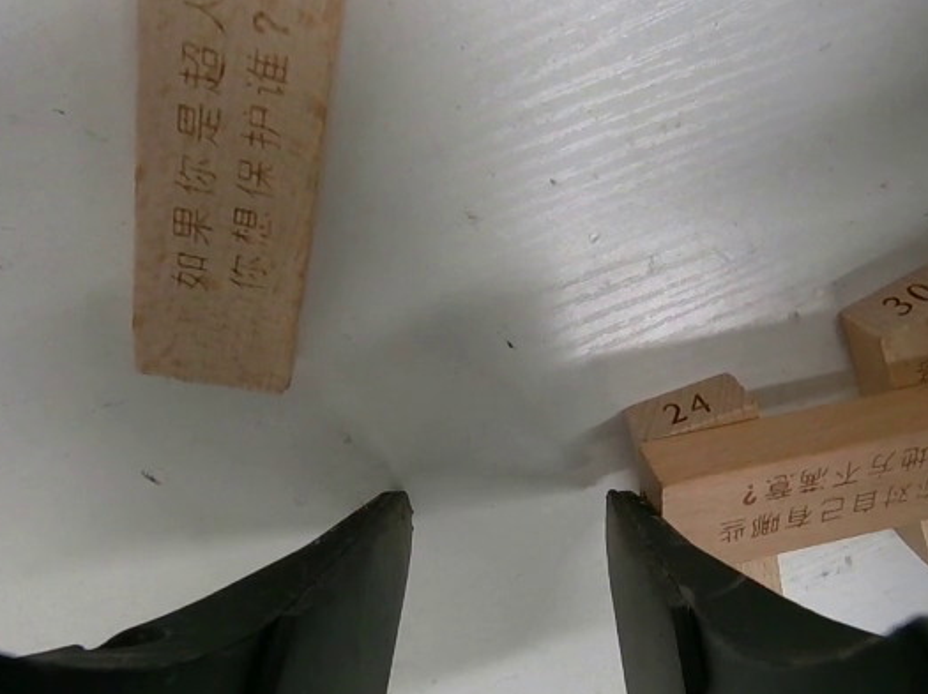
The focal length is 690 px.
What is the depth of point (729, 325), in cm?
14.2
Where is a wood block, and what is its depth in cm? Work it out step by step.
Location: (235, 66)
Edges: (136, 191), (316, 193)
Apparent size = √((316 - 136)² + (193 - 191)²) = 180 px
True size ≈ 2.5 cm
Distance from the camera = focal length · true size / apparent size = 690 · 2.5 / 180 = 9.6 cm
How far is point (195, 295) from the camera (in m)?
0.106
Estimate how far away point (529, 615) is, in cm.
17.6
